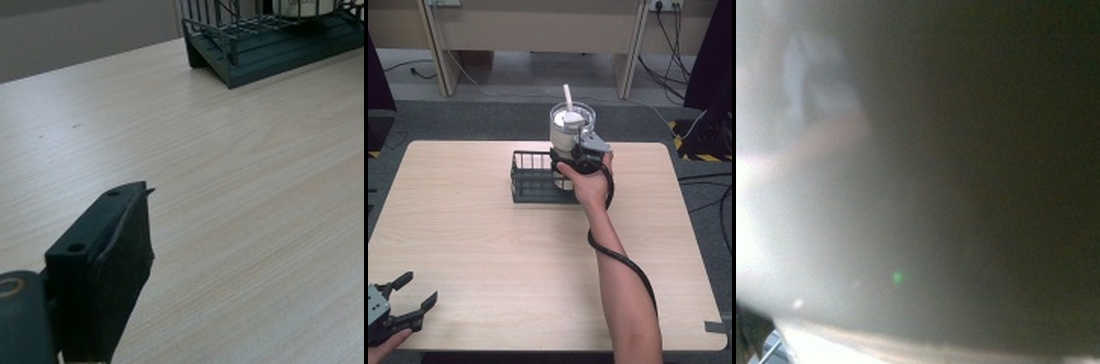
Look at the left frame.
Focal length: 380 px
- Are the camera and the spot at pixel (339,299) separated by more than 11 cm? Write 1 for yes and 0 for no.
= 1
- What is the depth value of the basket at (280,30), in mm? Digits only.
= 458
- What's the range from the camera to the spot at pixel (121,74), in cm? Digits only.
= 48.7
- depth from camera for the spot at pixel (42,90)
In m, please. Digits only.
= 0.482
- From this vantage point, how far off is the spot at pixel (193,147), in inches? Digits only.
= 12.3
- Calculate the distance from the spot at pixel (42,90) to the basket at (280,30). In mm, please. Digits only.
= 302
